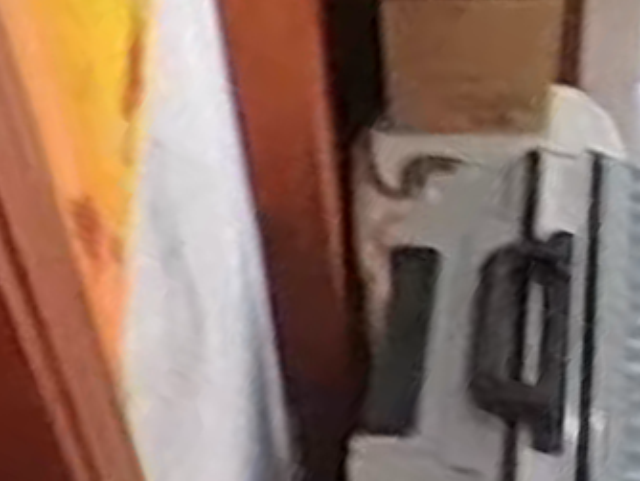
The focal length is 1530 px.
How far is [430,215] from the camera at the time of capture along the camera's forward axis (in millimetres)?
1273

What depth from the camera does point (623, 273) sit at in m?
1.174

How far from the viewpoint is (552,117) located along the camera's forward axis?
5.688 feet

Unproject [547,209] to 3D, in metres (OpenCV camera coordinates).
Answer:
(0.182, -0.024, 1.231)

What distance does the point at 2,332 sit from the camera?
18.32 inches

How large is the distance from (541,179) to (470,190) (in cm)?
6.3

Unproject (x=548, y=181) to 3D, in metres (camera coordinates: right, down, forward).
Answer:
(0.185, -0.048, 1.242)

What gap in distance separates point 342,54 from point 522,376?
540mm

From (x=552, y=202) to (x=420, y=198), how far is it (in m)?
0.116

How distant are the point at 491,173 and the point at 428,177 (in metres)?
0.053

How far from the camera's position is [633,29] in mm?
2270

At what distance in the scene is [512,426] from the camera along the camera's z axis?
1.099 metres

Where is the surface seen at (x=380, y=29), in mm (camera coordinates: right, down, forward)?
(61, -213, 1557)

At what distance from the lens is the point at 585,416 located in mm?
1096

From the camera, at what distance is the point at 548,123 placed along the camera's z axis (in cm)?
168.5

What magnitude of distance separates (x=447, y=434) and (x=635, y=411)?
0.444 ft

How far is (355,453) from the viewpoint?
43.43 inches
